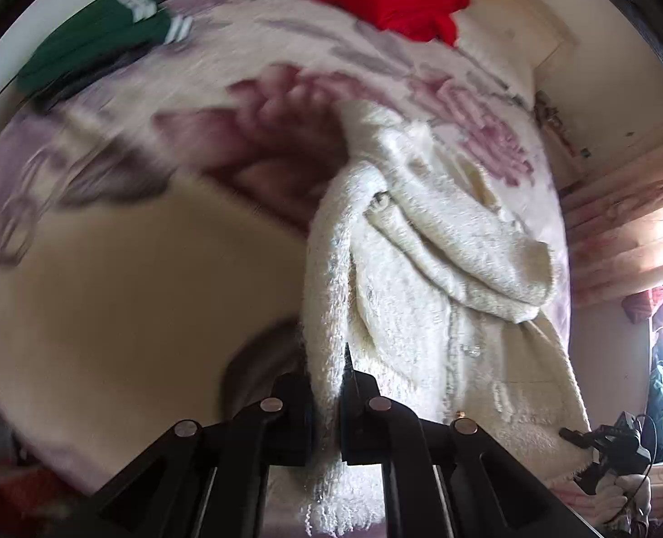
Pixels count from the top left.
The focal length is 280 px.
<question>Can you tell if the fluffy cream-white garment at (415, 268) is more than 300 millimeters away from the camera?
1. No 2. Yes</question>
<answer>1</answer>
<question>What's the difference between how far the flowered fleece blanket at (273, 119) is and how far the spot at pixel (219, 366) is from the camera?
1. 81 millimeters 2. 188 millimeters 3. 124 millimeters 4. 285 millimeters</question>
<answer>3</answer>
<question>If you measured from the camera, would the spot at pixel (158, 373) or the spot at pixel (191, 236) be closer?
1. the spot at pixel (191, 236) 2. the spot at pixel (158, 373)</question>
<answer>2</answer>
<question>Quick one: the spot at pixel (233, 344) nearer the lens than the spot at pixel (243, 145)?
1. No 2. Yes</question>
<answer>2</answer>
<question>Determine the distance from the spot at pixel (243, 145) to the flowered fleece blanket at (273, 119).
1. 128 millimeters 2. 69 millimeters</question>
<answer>2</answer>
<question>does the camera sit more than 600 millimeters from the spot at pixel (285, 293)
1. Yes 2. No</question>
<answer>2</answer>
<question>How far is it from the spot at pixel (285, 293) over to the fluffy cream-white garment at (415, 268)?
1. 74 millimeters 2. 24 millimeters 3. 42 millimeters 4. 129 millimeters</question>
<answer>4</answer>
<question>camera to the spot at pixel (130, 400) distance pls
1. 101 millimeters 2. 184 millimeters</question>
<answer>2</answer>
